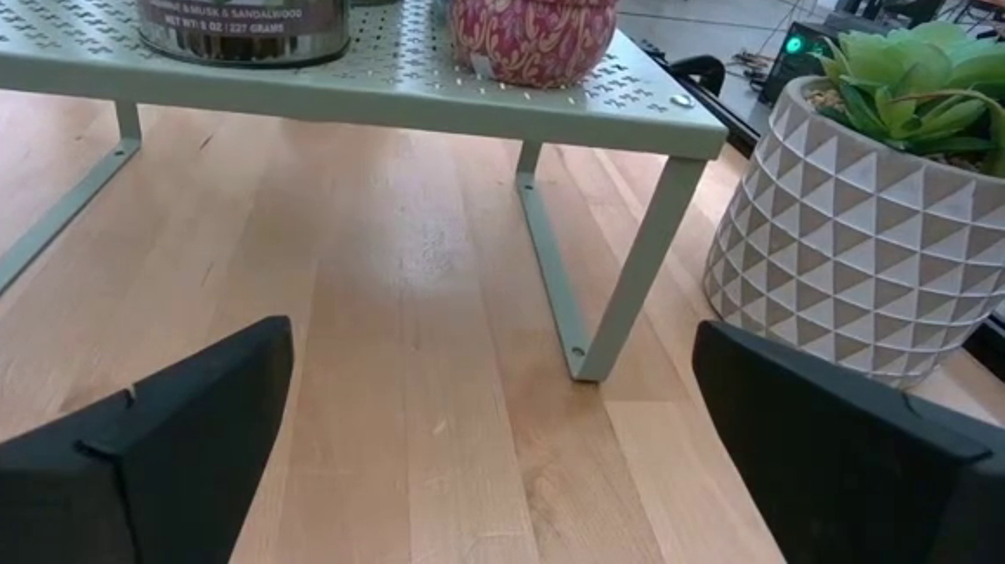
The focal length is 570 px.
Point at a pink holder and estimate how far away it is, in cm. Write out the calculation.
Location: (532, 14)
Edges: (452, 5), (613, 31)
Size in the image = √((613 − 452)² + (31 − 5)²) = 163 px
Physical size ≈ 5.8 cm
Depth = focal length × physical size / size in the image = 570 × 5.8 / 163 = 20.3 cm
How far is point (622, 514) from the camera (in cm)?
21.8
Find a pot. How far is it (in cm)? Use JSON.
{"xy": [856, 268], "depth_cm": 25.6}
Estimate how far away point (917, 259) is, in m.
0.24
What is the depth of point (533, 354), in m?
0.28
